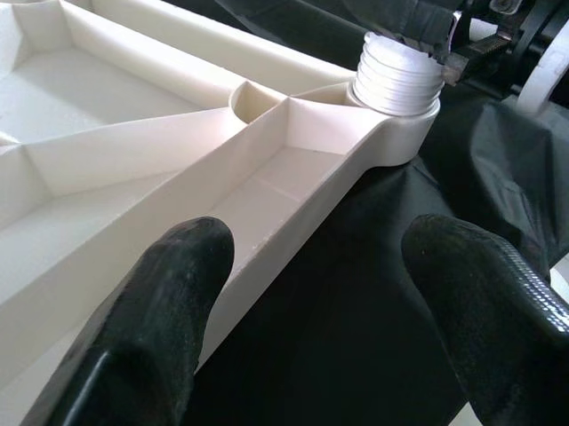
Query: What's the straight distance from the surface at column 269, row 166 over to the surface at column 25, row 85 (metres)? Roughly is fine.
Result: 0.18 m
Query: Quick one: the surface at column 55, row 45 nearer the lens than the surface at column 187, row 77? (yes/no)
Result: no
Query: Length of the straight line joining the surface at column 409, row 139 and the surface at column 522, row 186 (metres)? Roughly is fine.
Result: 0.08 m
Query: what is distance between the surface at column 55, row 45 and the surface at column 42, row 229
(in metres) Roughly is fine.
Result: 0.19 m
